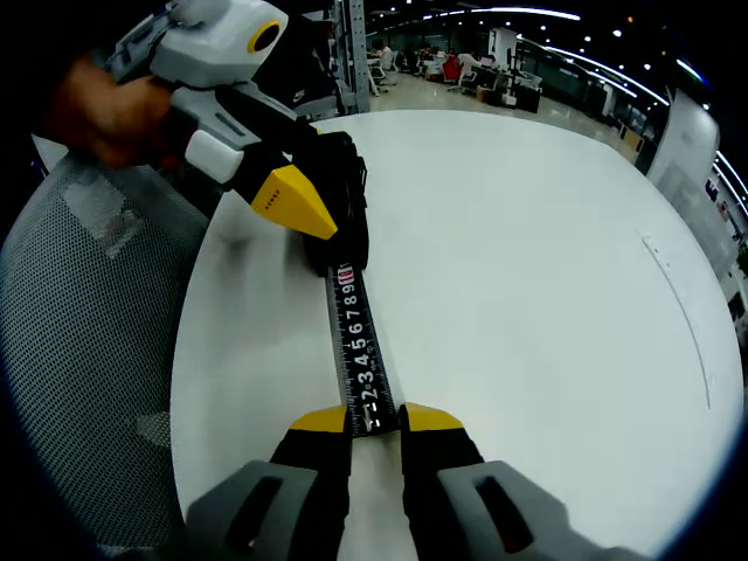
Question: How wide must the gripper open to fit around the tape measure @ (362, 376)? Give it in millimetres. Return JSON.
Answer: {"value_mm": 25}

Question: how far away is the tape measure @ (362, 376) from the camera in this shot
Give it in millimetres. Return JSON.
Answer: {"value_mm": 124}

